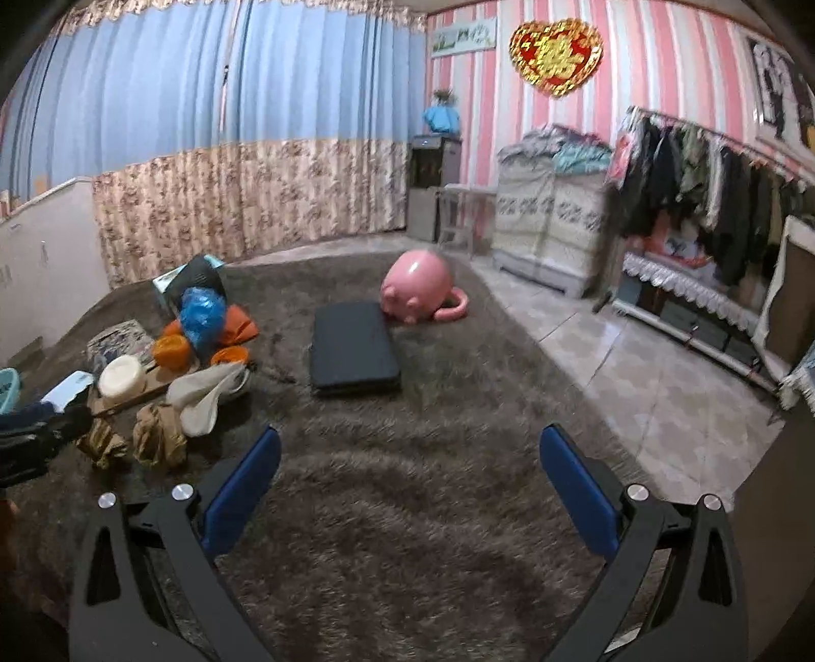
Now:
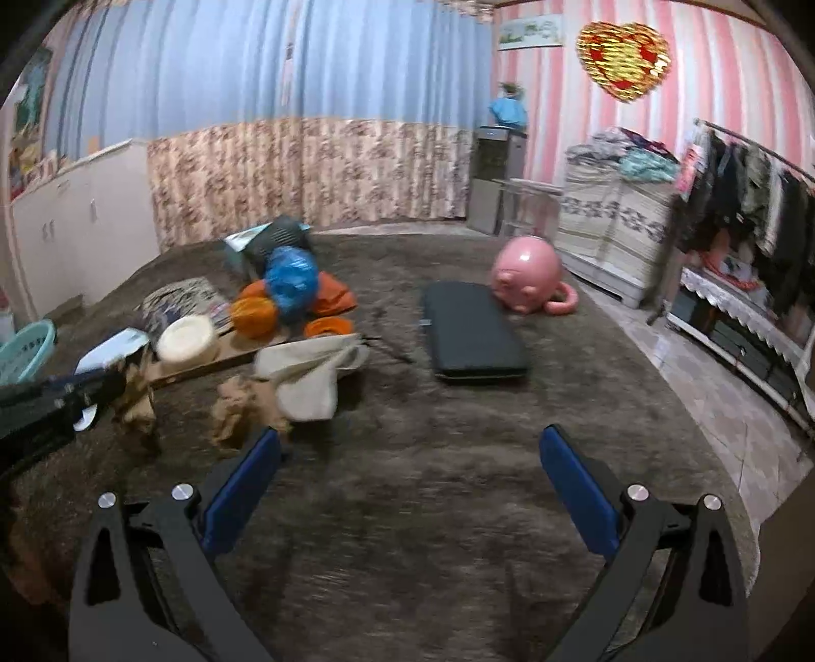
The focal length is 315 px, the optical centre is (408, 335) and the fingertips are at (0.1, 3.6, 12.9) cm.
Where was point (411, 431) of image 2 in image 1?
[285, 441]
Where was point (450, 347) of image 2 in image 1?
[324, 365]
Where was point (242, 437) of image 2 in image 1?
[154, 451]
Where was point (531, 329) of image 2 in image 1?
[415, 339]
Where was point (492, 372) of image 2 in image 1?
[359, 384]
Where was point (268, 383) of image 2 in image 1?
[171, 407]
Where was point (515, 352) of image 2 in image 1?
[390, 363]
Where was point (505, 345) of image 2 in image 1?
[378, 358]
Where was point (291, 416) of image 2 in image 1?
[188, 433]
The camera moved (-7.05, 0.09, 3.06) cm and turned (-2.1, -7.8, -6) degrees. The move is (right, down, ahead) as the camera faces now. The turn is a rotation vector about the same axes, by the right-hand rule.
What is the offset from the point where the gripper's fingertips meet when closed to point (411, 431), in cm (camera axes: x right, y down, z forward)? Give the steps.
Same point in image 1: (285, 441)
Lens distortion: too large to triangulate
Depth by eye ≈ 19.2 cm
Right of the camera ≈ 0.2 cm
Down from the camera ≈ 6.1 cm
From the fingertips = (right, down, depth) − fingertips = (0.2, 6.1, 19.2) − (0.1, 3.6, 12.9) = (0.1, 2.5, 6.3) cm
Would closing now pinch that exact spot? no
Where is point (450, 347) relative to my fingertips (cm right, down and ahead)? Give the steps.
Same point in image 1: (324, 365)
Lens distortion: small
With the camera's turn undone = (324, 365) rotated by (2.1, 7.8, 6) degrees = (367, 346)
Parallax in x = 367 − 450 = -83 px
Pixels from centre = 367 − 408 = -41 px
Depth = (focal length × move right − pixels from centre × move ahead) / parallax = (315 × (-7.05) − (-41) × 3.06) / (-83) = (-2220.75 − (-125.46)) / (-83) = -2095.29 / (-83) = 25.2 cm
Right of the camera = (x − centre x) × depth / focal length = (450 − 408) × 25.2 / 315 = 3.4 cm
Down from the camera = (y − centre y) × depth / focal length = (347 − 335) × 25.2 / 315 = 1.0 cm
From the fingertips = (right, down, depth) − fingertips = (3.4, 1.0, 25.2) − (0.1, 3.6, 12.9) = (3.3, -2.6, 12.3) cm
Would closing now pinch that exact spot? no
